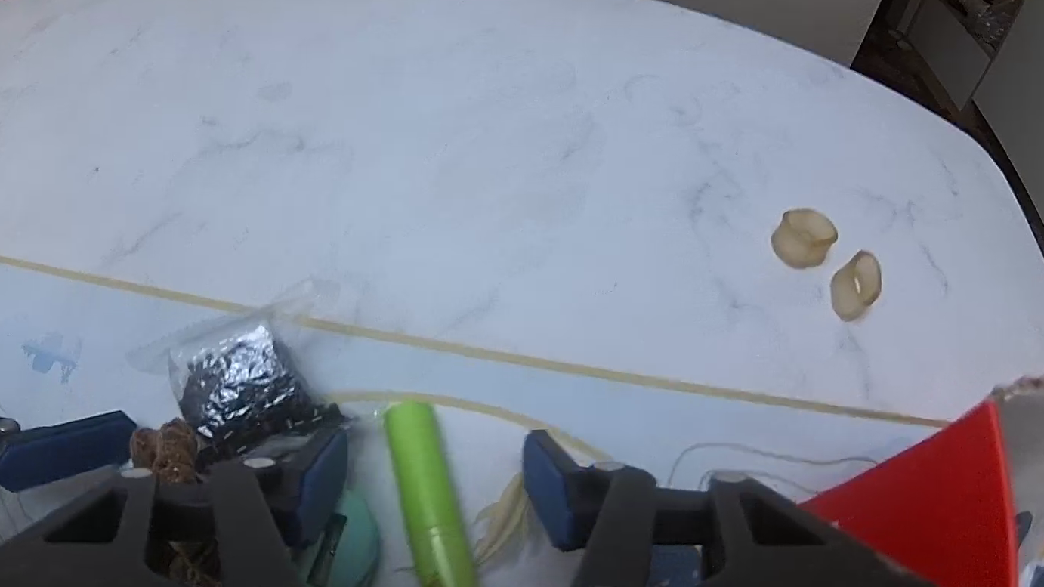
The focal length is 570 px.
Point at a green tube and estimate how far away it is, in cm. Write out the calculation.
Pixel: (444, 563)
Edges: (402, 509), (455, 496)
Size in pixels = √((455 − 402)² + (509 − 496)²) = 55 px
Physical size ≈ 1.6 cm
Distance from the camera = focal length × physical size / size in pixels = 570 × 1.6 / 55 = 16.6 cm
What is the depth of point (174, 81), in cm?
28.9
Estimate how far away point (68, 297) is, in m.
0.212
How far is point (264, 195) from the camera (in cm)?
24.0
